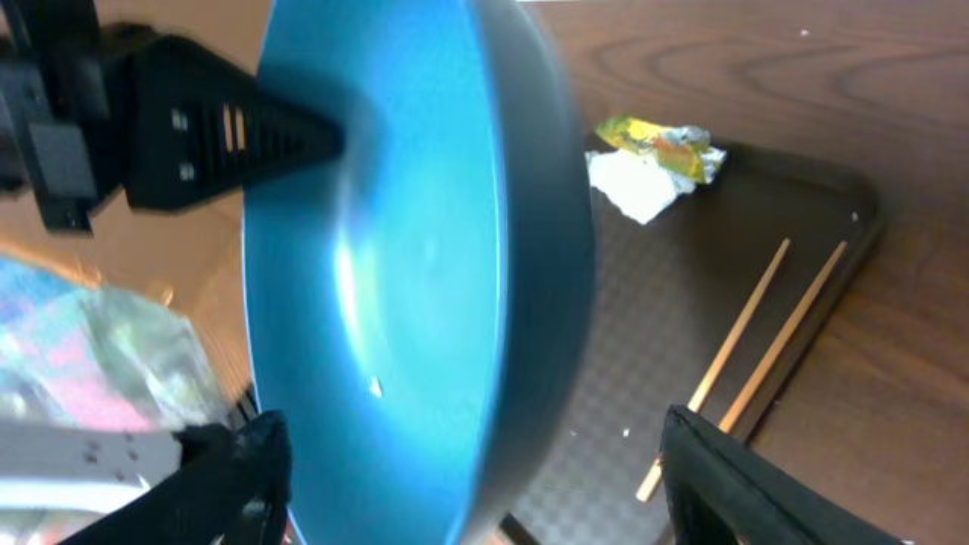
the blue plate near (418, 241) L/R of the fingertips:
left
forward reach from the gripper tips to the blue plate:
11.0 centimeters
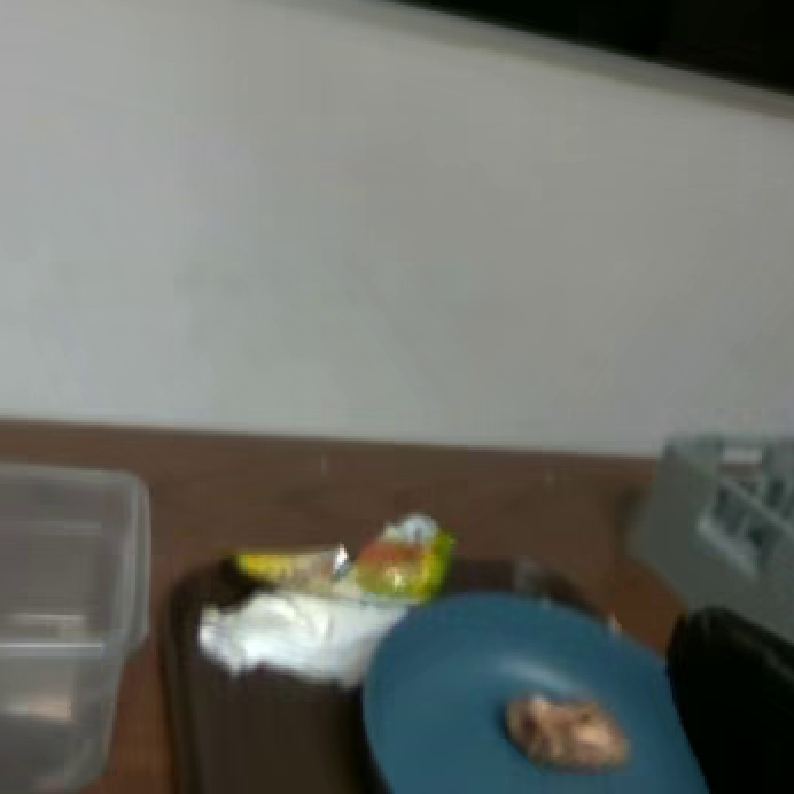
the dark serving tray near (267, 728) L/R of the fingertips:
left
forward reach from the gripper tips to the dark serving tray:
20.2 centimeters
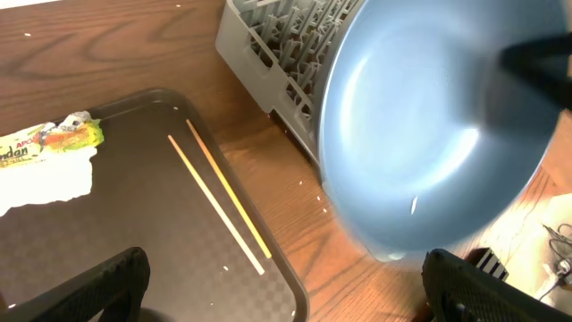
the dark serving tray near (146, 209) L/R of the fingertips:
left
forward reach from the gripper tips to the dark serving tray:
24.6 centimeters
